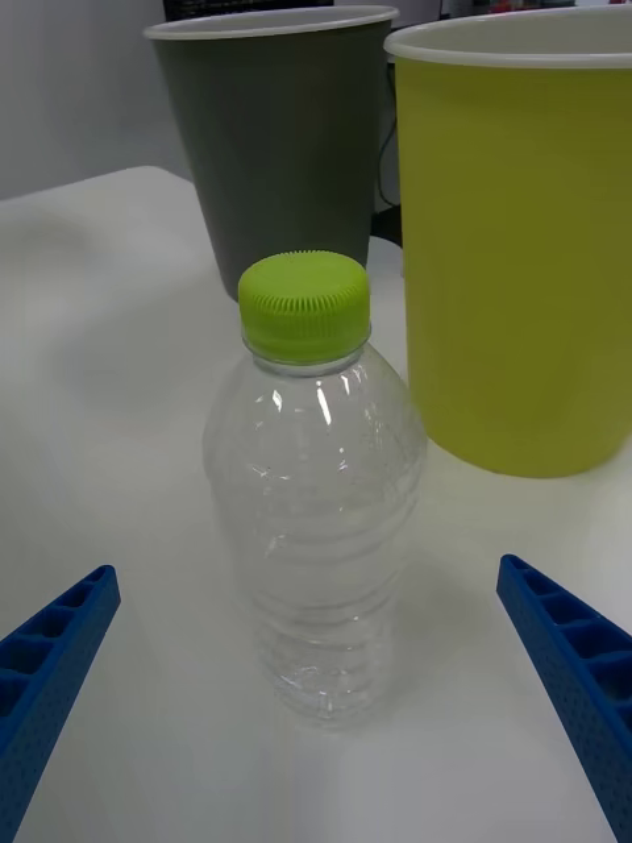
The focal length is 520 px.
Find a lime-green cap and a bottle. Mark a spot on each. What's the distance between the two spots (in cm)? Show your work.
Lime-green cap: pixel (299, 308), depth ~ 11.2 cm
Bottle: pixel (312, 464), depth ~ 12.9 cm
Offset in the image plane ~ 3.5 cm
Depth offset = 12.9 - 11.2 = 1.7 cm
Total distance = sqrt(offset in the image plane**2 + depth offset**2) = sqrt(3.5**2 + 1.7**2) = 3.9 cm
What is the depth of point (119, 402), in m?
0.428
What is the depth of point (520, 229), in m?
0.228
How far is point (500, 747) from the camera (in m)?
0.223
